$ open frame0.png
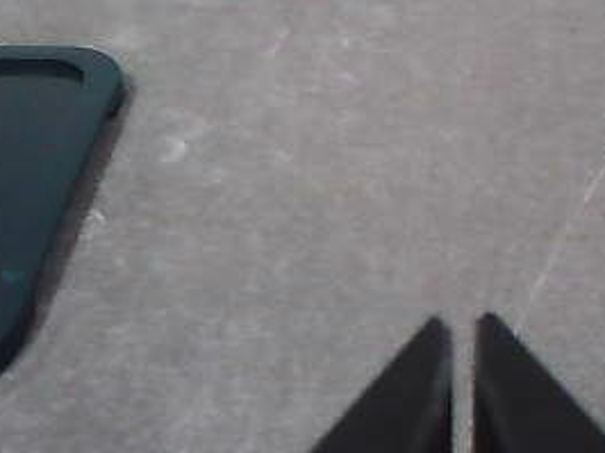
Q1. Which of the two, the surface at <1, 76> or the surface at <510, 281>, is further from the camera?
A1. Out of the surface at <1, 76> and the surface at <510, 281>, the one further from the camera is the surface at <1, 76>.

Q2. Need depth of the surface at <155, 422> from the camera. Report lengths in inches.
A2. The image puts the surface at <155, 422> at a depth of 10.5in.

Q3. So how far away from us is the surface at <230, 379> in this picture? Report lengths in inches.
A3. The depth of the surface at <230, 379> is 10.9in.

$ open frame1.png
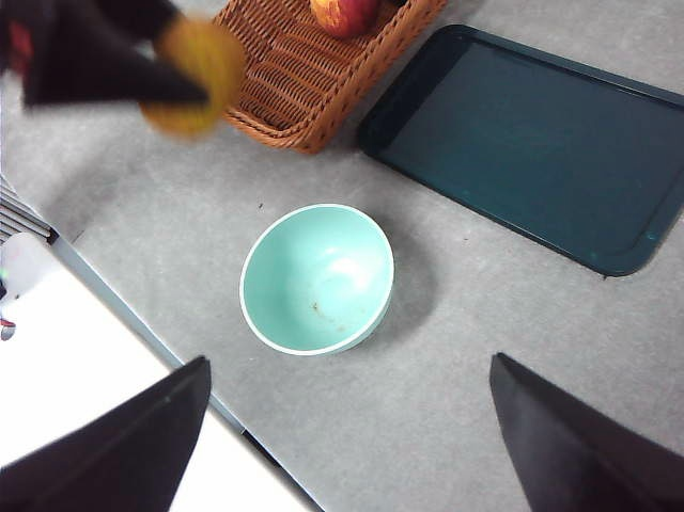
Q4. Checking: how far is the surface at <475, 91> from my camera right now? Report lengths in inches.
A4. From the viewpoint of this photo, the surface at <475, 91> is 17.5in away.

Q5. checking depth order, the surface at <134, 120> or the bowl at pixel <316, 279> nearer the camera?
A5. The nearer to the camera, of the surface at <134, 120> and the bowl at pixel <316, 279>, is the bowl at pixel <316, 279>.

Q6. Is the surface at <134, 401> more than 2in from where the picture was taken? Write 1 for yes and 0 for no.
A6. 1

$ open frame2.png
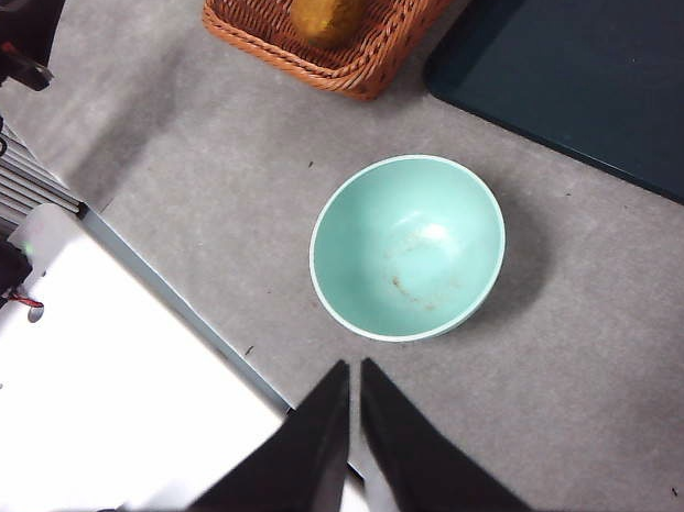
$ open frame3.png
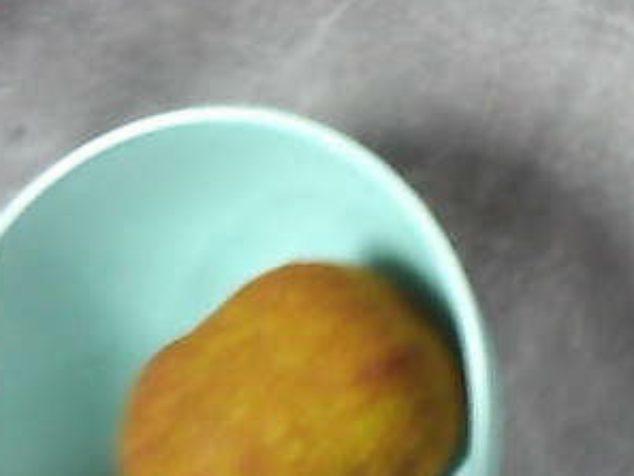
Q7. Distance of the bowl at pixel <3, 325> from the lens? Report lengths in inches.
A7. Seen from the camera, the bowl at pixel <3, 325> lies at a depth of 8.1in.

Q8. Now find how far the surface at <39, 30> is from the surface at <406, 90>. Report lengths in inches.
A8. The surface at <39, 30> lies at a distance from the surface at <406, 90> of about 4.7in.

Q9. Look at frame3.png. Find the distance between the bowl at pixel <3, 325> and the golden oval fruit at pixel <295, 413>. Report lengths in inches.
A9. From the bowl at pixel <3, 325> to the golden oval fruit at pixel <295, 413> it is 2.6in.

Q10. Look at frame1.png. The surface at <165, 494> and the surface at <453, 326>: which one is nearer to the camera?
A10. Of the surface at <165, 494> and the surface at <453, 326>, the shallower in depth is the surface at <165, 494>.

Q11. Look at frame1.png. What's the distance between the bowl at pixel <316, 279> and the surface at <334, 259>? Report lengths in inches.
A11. The distance of the bowl at pixel <316, 279> from the surface at <334, 259> is about 0.9in.

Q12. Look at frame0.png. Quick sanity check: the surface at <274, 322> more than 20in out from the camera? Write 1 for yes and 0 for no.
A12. 0

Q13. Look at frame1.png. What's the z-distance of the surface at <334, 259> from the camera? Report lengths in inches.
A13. The camera is separated from the surface at <334, 259> by 16.2in.

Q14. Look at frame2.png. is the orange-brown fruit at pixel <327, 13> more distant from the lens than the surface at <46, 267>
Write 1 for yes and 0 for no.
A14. 0

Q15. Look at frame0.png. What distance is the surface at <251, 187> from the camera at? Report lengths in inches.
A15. In camera coordinates, the surface at <251, 187> has a depth of 13.2in.

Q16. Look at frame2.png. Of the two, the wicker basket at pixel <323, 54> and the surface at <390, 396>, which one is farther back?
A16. Between the wicker basket at pixel <323, 54> and the surface at <390, 396>, the more distant from the lens is the wicker basket at pixel <323, 54>.

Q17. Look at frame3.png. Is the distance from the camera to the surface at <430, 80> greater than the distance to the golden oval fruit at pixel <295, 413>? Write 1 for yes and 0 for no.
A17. 1

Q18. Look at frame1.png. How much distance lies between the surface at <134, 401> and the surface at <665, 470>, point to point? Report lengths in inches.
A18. The direct distance between the surface at <134, 401> and the surface at <665, 470> works out to 3.7in.

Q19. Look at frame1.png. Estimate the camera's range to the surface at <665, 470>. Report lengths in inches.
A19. Looking through the camera, the surface at <665, 470> is about 2.8in away.

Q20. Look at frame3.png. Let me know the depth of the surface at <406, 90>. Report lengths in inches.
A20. Seen from the camera, the surface at <406, 90> lies at a depth of 9.3in.

